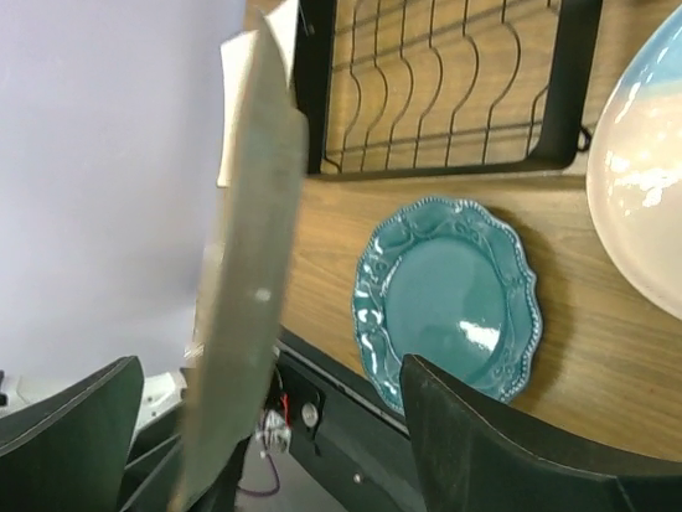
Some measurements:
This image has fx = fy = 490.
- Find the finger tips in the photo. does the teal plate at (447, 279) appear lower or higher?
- Higher
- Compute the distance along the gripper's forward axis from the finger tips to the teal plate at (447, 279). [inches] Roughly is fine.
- About 8 inches
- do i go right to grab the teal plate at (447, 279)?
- Yes
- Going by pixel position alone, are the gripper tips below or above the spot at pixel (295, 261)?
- Below
